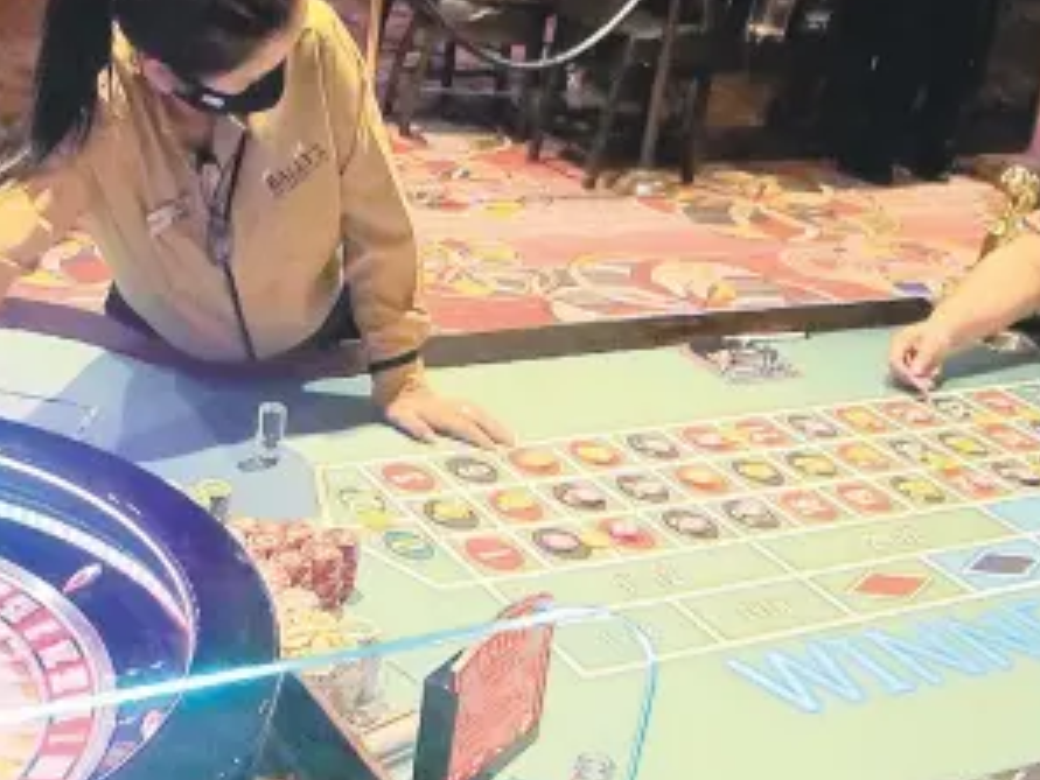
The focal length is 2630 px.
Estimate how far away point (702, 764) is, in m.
2.60
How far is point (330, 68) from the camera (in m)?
3.20
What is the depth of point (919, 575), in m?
2.97
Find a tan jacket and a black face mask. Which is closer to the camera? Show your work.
Tan jacket: at (166, 250), depth ≈ 328.6 cm
Black face mask: at (243, 99), depth ≈ 291.2 cm
Depths: 291.2 < 328.6
Closer: black face mask
